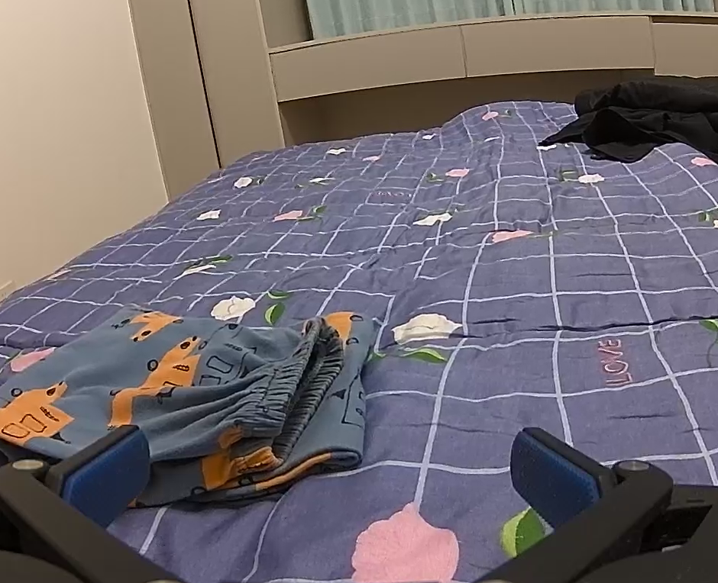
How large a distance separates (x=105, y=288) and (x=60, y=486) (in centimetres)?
59.6

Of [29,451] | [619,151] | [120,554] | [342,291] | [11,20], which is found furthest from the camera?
[11,20]

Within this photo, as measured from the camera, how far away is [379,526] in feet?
0.707

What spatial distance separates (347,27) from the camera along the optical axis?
2.267m

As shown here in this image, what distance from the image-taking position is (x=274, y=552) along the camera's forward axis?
0.219 m

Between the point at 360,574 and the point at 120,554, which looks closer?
the point at 120,554

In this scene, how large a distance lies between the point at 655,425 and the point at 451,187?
2.029 ft

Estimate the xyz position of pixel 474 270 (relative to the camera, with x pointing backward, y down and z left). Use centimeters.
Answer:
(-47.5, -1.8, -9.8)

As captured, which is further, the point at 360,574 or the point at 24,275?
the point at 24,275

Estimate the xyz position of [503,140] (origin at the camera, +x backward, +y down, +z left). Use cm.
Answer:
(-105.7, -29.5, -28.4)

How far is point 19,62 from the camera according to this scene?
56.44 inches

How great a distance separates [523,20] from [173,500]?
6.208ft

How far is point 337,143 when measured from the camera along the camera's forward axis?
1440mm

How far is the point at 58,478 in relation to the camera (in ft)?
0.286

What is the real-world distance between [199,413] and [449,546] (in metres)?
0.150

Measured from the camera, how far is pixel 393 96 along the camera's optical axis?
2.053m

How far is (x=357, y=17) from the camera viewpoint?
2.243 meters

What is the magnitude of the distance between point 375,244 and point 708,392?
425 mm

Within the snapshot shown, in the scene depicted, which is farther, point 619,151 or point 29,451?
point 619,151

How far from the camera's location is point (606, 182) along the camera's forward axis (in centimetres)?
70.0

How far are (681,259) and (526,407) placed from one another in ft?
0.848

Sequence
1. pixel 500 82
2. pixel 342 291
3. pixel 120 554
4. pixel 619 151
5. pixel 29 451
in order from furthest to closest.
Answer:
pixel 500 82 → pixel 619 151 → pixel 342 291 → pixel 29 451 → pixel 120 554

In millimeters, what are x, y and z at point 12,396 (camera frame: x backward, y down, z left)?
(-298, 65, 213)
